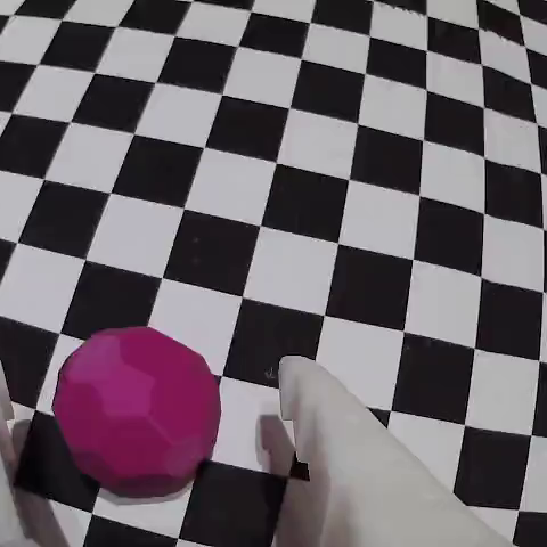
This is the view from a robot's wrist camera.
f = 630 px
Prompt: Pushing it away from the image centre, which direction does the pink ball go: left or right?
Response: left

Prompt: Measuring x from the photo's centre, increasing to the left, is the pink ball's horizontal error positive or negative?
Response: positive

